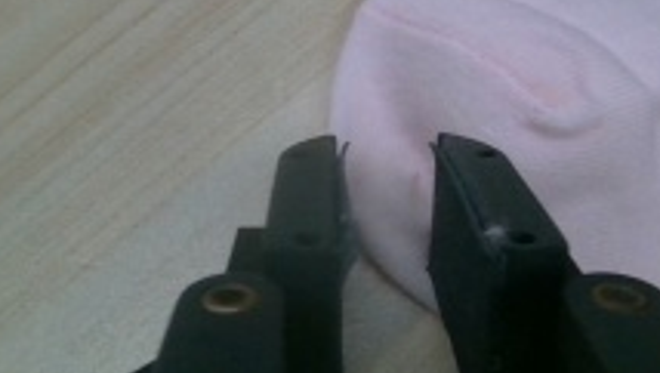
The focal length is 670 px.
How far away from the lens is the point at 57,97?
0.406ft

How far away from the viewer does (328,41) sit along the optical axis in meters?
0.13

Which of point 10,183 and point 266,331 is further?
point 10,183

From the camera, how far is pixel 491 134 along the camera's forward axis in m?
0.10

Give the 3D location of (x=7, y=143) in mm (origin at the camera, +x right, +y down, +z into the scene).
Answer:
(-59, -8, 121)

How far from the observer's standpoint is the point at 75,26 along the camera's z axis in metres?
0.13

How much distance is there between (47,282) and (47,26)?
0.164 feet

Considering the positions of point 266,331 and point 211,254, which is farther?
point 211,254

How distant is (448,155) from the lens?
93mm

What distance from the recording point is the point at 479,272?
0.252 ft

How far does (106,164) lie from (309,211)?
55mm

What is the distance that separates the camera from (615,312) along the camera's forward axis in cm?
6.8

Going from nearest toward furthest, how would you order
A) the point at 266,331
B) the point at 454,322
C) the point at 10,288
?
the point at 266,331 < the point at 454,322 < the point at 10,288

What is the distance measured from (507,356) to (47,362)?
0.07m

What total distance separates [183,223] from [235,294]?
49 millimetres

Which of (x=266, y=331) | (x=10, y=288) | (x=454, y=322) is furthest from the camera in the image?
(x=10, y=288)

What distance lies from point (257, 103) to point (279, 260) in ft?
0.19

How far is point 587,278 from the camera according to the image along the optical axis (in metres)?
0.07

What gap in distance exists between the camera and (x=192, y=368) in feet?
0.20

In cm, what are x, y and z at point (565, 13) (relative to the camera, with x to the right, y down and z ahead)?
(4.0, -2.9, 11.2)

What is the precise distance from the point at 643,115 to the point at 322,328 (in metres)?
0.06

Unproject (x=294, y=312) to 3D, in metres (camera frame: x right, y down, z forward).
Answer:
(-0.004, 0.014, 0.075)
